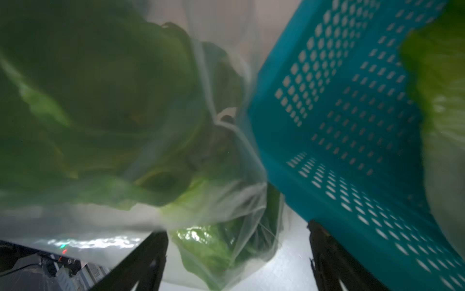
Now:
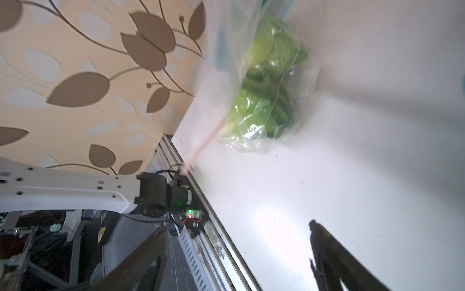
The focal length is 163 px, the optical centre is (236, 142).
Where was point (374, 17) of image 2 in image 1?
[233, 12]
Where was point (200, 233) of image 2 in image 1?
[80, 267]
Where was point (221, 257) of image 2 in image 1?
out of view
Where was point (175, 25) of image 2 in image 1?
out of view
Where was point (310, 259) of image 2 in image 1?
on the gripper
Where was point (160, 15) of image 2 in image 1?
out of view
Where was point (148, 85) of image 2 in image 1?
out of view
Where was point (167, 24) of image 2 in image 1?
out of view
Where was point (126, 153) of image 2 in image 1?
out of view
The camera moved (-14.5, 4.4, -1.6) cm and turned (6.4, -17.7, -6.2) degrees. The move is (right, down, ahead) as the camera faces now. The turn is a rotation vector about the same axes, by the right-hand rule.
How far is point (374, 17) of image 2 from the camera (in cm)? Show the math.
In image 1: (233, 12)
Lens distortion: small, but non-square pixels can throw off triangulation
Depth by eye: about 28.6 cm
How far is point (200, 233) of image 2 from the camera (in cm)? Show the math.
In image 1: (80, 267)
Lens distortion: small, but non-square pixels can throw off triangulation
Depth by eye: about 40.6 cm
